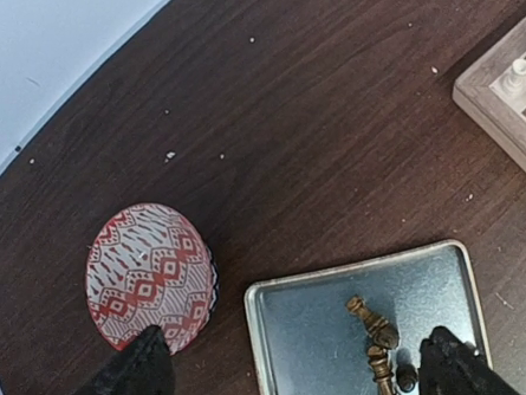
Prompt: Does the metal tray at (x=309, y=344) lie left or right of the jaws?
[A] right [B] left
Response: [A]

Prompt: How far forward is the metal tray at (x=309, y=344), measured from the fingertips along where the gripper points?
[A] 6.2 cm [B] 12.3 cm
Response: [B]

Prompt: Relative to the gripper, how far over to the left or right is the red-and-white patterned bowl at (x=151, y=274)?
[A] left 12.3 cm [B] right 12.3 cm
Response: [A]

